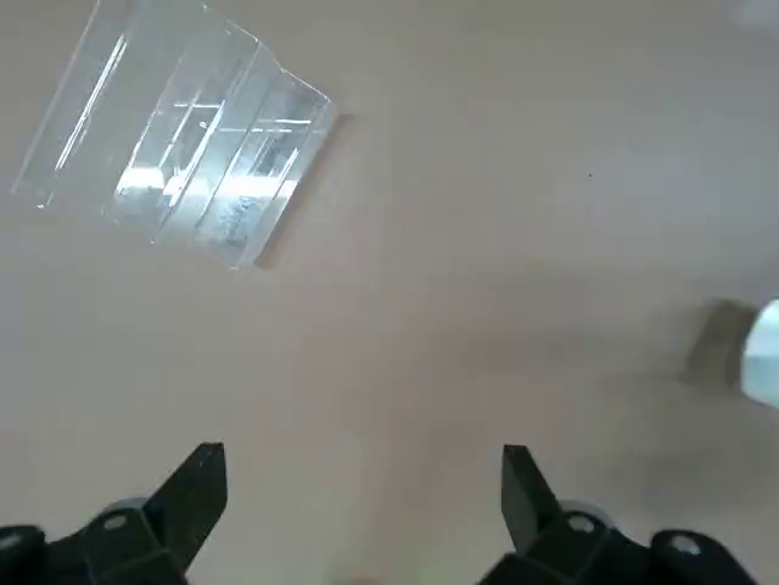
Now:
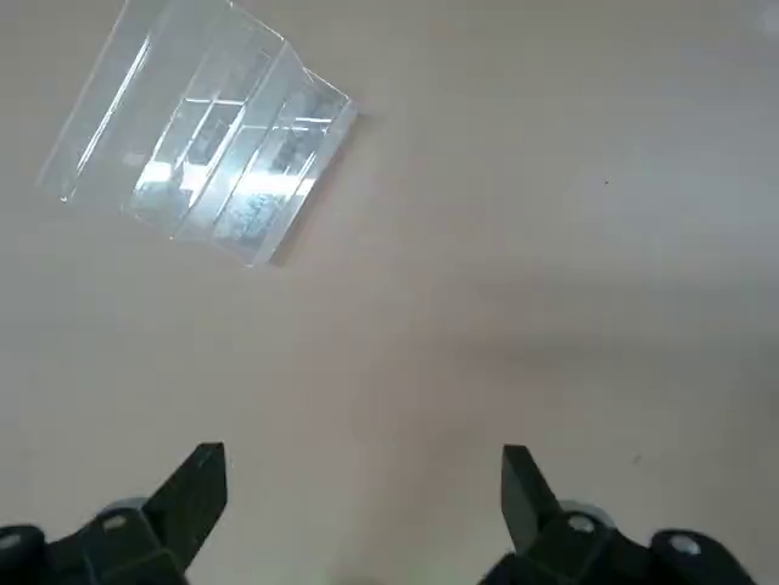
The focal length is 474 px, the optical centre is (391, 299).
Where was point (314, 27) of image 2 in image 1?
[292, 27]
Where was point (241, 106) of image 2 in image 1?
[218, 109]
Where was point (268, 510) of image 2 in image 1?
[259, 515]
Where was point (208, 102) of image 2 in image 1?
[187, 107]
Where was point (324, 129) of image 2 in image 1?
[304, 130]
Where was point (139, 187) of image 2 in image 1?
[118, 192]
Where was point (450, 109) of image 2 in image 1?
[431, 106]
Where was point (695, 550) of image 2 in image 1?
on the gripper
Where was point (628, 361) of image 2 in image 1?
[617, 356]
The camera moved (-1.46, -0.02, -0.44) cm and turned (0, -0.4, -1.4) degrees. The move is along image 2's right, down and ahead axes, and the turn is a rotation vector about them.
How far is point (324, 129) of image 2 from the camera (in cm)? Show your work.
In image 1: (304, 130)
Lens distortion: small
With the camera's turn undone = (304, 130) rotated by (0, 0.4, 1.4) degrees = (312, 128)
Shift in x = 312 - 324 = -12 px
Pixels from centre = 312 - 391 = -79 px
Depth = (focal length * move right - pixels from centre * move ahead) / shift = (474 * (-1.46) - (-79) * (-0.44)) / (-12) = (-692.04 - 34.76) / (-12) = -726.8 / (-12) = 60.6 cm
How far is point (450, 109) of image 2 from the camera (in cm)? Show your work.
In image 1: (431, 106)
Lens distortion: small
With the camera's turn undone = (431, 106) rotated by (0, 0.4, 1.4) degrees = (439, 107)
Shift in x = 439 - 450 = -11 px
Pixels from centre = 439 - 391 = 48 px
Depth = (focal length * move right - pixels from centre * move ahead) / shift = (474 * (-1.46) - 48 * (-0.44)) / (-11) = (-692.04 - (-21.12)) / (-11) = -670.92 / (-11) = 61.0 cm
